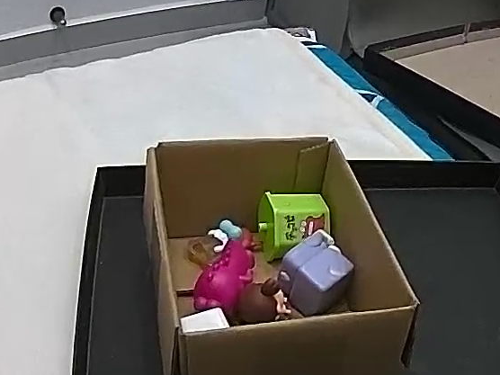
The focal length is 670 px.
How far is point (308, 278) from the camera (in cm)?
50.6
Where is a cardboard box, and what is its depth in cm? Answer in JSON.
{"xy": [298, 356], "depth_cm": 41.9}
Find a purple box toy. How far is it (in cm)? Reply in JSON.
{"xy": [316, 273], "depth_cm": 51.0}
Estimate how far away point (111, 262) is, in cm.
54.6
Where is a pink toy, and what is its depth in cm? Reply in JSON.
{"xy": [222, 278], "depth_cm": 50.2}
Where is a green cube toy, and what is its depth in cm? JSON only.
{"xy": [295, 219], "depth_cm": 54.6}
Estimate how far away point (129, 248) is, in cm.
56.1
